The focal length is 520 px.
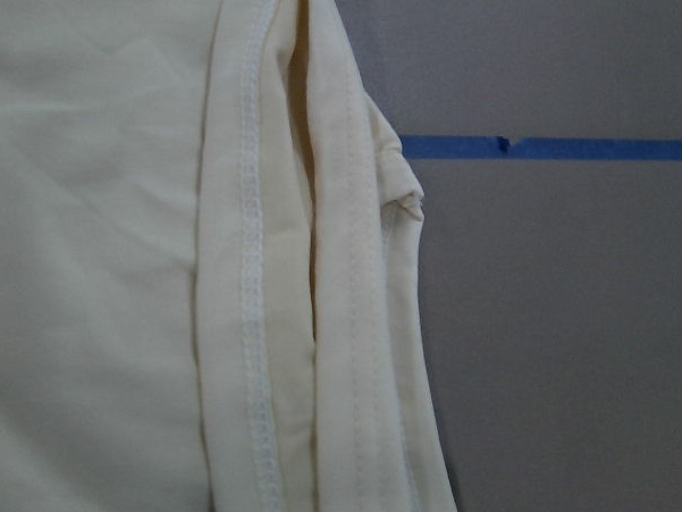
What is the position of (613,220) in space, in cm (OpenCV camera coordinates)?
(11.3, -1.5, 21.9)

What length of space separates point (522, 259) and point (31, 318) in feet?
0.55

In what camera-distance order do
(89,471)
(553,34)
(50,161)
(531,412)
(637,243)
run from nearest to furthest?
(89,471) < (50,161) < (531,412) < (637,243) < (553,34)

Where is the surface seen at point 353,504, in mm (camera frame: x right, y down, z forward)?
(4, 71, 151)

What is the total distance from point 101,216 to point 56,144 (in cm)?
2.7

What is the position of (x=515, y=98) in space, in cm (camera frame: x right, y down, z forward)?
(7.5, -6.7, 22.4)

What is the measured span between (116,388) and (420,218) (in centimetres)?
11.2

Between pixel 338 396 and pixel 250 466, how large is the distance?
3.2cm

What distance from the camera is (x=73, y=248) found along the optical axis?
0.16 meters

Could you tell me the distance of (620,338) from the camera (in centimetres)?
20.2

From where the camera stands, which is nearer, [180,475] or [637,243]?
[180,475]

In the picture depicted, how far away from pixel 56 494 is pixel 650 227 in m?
0.23

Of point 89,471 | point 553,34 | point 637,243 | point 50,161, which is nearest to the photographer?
point 89,471

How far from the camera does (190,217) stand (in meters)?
0.17

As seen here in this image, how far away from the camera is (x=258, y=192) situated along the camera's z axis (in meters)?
0.18

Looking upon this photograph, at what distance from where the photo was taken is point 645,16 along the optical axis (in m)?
0.26

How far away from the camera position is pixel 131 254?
0.16m

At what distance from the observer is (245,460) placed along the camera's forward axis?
0.484 ft

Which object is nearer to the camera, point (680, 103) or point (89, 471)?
point (89, 471)

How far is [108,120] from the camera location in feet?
0.56

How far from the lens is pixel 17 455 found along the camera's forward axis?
13.7 centimetres

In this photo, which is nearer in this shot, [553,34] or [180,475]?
[180,475]

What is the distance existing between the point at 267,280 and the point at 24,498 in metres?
0.09
